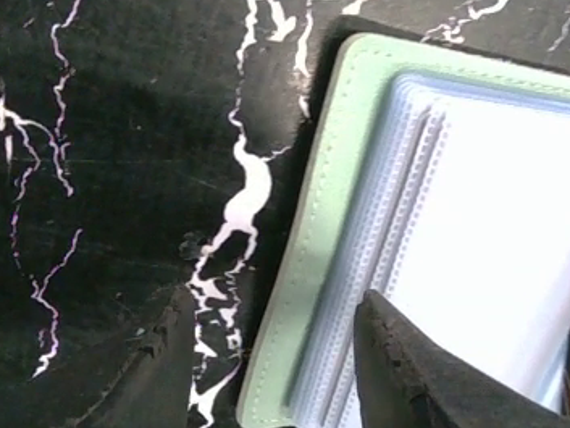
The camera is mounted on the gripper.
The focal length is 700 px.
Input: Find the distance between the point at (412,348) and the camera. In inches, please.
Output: 4.1 in
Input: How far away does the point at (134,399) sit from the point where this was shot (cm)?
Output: 8.8 cm
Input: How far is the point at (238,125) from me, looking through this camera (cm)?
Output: 14.9 cm
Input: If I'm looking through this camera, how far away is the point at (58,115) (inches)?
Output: 5.6 in
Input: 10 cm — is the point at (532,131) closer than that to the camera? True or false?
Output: false
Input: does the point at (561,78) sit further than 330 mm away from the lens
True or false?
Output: false
